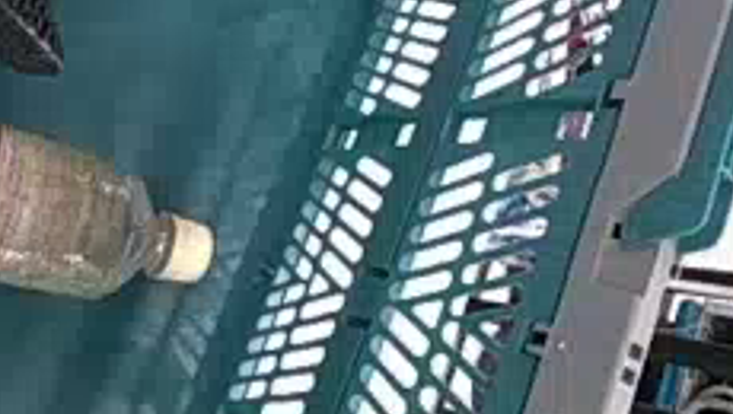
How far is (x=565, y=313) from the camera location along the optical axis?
0.232 m

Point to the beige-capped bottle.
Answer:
(14, 208)

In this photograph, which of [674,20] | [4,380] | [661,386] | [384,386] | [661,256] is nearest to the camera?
[661,256]

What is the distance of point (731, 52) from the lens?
23.4cm

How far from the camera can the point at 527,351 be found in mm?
241

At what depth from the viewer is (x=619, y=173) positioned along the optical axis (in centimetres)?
24.1

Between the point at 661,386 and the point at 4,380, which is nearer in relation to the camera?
the point at 4,380

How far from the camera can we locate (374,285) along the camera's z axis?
315 millimetres

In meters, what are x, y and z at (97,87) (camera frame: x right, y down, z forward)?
(-0.134, -0.059, 0.342)

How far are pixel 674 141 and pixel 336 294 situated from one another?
171 mm

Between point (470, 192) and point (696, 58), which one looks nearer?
point (696, 58)

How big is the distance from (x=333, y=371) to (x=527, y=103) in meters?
0.144

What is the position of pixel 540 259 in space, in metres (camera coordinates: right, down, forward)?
(0.063, 0.019, 0.253)

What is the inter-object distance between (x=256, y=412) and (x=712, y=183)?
9.25 inches

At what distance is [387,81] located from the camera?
1.269 ft

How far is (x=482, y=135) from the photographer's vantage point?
310 mm

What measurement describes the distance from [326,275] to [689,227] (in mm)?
184

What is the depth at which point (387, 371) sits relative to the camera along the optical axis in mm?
290
